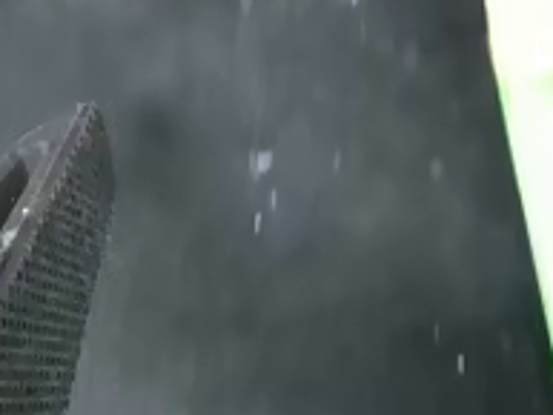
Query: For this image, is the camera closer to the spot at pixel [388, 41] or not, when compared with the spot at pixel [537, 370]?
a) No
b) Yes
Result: b
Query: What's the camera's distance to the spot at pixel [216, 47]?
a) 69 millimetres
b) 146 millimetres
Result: b
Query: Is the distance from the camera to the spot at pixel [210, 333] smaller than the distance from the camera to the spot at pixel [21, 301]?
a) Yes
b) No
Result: b
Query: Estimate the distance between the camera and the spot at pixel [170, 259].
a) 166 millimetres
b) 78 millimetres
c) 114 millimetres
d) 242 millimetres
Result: a
